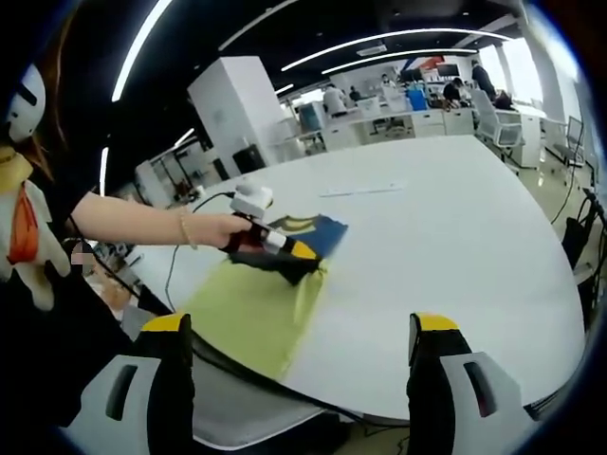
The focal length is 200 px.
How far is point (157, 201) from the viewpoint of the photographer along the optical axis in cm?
510.5

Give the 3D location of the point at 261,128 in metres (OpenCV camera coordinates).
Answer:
(-0.617, -1.594, 2.887)

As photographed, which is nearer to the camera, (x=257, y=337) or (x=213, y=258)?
(x=257, y=337)

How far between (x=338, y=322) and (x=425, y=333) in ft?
0.848

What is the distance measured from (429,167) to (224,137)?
3327 millimetres

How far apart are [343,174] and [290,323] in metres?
0.654

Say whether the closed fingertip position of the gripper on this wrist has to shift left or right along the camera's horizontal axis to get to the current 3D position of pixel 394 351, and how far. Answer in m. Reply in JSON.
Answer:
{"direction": "right", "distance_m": 0.120}

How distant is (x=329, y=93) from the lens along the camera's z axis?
3727mm

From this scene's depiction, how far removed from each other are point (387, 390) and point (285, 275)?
318mm

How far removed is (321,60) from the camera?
4394 millimetres

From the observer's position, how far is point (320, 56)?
164.28 inches

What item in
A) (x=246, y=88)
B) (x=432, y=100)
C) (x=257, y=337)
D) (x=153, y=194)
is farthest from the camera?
(x=153, y=194)

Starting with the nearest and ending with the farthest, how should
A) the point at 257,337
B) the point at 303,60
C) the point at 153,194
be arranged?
the point at 257,337, the point at 303,60, the point at 153,194

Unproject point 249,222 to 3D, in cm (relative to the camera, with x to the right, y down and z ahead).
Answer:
(-9.1, -1.1, 35.8)

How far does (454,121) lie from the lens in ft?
4.964

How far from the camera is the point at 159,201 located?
5.154 meters

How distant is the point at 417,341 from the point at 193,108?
4219 mm

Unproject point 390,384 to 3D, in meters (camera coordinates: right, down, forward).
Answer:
(0.117, 0.202, 0.182)

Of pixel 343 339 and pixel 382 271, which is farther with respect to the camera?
pixel 382 271

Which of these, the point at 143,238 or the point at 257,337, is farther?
the point at 257,337

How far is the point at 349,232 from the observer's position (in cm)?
48.5

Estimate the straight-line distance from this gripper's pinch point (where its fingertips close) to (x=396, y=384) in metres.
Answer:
0.191

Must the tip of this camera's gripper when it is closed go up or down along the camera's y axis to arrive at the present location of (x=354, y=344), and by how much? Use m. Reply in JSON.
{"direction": "down", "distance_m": 0.118}

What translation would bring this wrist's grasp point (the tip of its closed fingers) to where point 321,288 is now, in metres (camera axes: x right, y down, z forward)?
(0.029, 0.061, 0.247)

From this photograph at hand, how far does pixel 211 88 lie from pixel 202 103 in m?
0.376

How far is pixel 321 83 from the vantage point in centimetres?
528.6

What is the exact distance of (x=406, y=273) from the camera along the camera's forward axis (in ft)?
1.054
